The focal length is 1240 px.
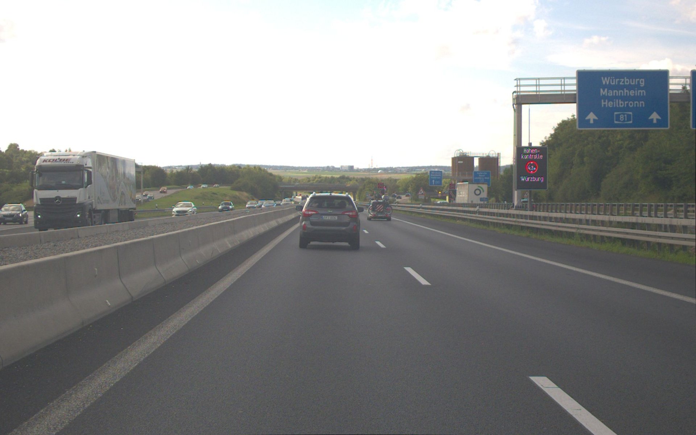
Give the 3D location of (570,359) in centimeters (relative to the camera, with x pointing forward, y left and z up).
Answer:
(1203, -217, -141)

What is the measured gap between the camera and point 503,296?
19.6m

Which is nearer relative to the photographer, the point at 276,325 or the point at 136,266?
the point at 276,325

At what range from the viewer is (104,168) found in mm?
60524

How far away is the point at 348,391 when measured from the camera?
32.6 feet

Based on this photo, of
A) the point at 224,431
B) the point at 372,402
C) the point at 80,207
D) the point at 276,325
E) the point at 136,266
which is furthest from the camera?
the point at 80,207

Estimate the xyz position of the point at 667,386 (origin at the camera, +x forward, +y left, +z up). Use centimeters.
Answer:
(1032, -267, -143)

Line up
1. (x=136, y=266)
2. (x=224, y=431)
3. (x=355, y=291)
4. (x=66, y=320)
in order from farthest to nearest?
(x=355, y=291), (x=136, y=266), (x=66, y=320), (x=224, y=431)

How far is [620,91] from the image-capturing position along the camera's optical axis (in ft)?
240

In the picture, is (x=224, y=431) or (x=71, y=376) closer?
(x=224, y=431)

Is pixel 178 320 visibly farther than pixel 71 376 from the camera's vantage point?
Yes

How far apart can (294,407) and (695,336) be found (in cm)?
659

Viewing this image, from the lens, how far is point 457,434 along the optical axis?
8121 millimetres

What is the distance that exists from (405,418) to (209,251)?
19192 mm

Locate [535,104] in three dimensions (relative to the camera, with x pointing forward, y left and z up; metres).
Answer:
(73.95, -11.31, 6.42)

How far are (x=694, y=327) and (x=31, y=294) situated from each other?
797 cm

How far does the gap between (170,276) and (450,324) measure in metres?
7.09

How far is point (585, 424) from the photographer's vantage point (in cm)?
846

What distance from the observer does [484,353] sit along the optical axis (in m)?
12.5

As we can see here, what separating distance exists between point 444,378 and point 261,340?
3.22 meters

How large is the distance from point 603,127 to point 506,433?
66993 millimetres

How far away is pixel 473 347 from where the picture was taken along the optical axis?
42.2 ft

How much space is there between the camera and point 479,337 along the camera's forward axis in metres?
13.6
